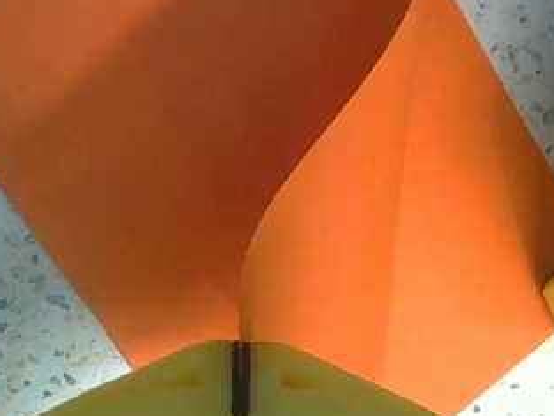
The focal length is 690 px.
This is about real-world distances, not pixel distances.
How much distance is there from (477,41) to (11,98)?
0.09 metres

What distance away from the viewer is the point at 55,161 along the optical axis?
0.12 meters

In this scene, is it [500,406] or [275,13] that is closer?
[275,13]

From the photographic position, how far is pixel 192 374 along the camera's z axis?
0.08 metres

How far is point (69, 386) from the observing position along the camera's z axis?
0.423ft

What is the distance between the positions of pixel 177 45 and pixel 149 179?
26 millimetres

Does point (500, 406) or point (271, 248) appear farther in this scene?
point (500, 406)

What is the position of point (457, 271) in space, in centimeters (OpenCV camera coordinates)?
(3.7, 1.3, 14.9)

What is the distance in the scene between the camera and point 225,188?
0.13 metres

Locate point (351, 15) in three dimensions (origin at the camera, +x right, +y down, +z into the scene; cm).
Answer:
(1.5, -3.8, 13.5)

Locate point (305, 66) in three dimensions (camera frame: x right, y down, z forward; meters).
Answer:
(0.005, -0.028, 0.133)

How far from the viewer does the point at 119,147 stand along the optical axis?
125 millimetres

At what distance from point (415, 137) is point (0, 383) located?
0.09 meters

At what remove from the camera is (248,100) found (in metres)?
0.13

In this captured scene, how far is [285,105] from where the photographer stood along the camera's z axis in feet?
0.44

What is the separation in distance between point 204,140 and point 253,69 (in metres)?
0.02

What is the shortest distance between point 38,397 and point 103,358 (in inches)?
0.53

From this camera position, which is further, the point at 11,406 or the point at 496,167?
the point at 496,167

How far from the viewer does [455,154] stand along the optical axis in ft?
0.48

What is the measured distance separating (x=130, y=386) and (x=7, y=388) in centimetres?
5.9

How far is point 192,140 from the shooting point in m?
0.13
